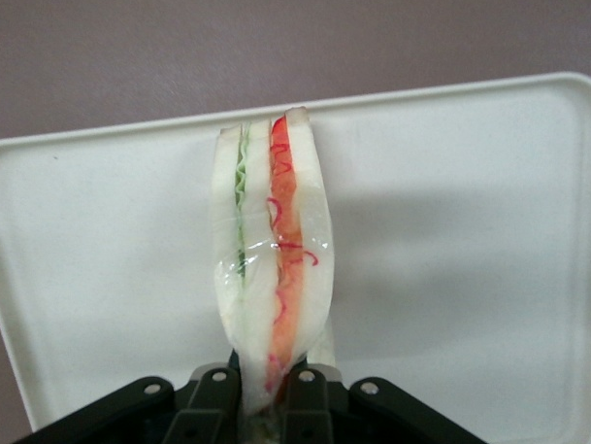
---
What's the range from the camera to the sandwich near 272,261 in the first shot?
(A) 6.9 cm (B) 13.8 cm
B
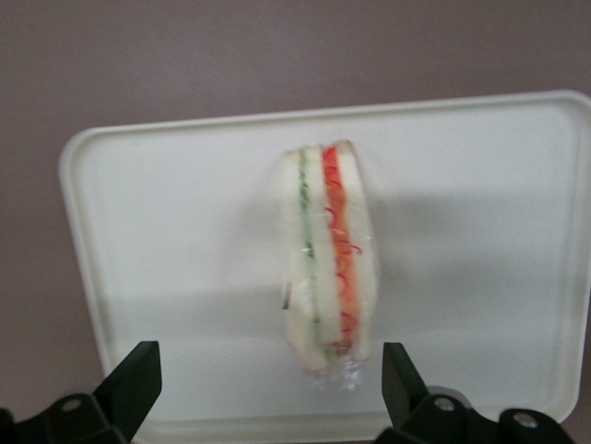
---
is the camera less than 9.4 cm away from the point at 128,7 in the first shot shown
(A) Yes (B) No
B
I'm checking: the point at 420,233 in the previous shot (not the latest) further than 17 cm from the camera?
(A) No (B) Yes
B
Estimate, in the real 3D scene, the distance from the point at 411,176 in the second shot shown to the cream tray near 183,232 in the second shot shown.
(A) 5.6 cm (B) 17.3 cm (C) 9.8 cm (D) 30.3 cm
B
